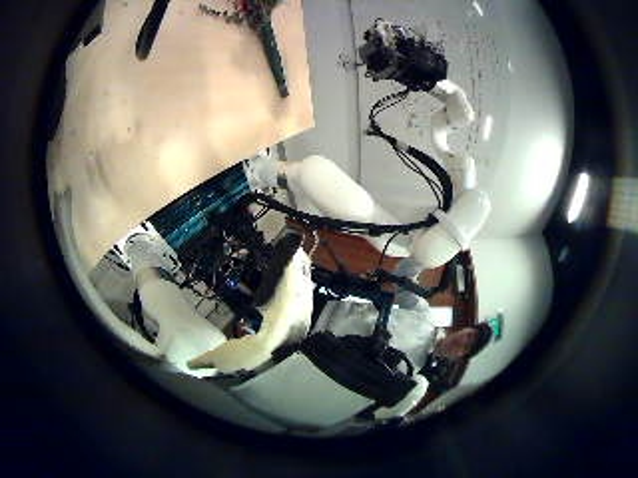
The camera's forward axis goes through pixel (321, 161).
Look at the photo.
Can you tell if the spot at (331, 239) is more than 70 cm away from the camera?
Yes.
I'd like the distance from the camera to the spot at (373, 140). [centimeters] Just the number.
116.1
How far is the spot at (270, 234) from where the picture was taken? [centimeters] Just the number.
162.5
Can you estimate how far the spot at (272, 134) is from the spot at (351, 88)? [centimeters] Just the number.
81.8
